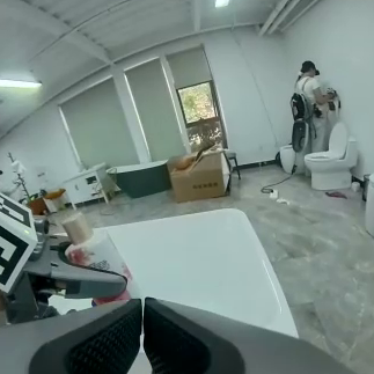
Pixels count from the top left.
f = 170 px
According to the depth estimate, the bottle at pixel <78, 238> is 0.17 m from the camera.
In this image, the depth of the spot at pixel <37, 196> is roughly 3.64 m.
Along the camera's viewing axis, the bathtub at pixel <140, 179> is 3.23 m out.
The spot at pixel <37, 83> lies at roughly 2.04 m from the camera.
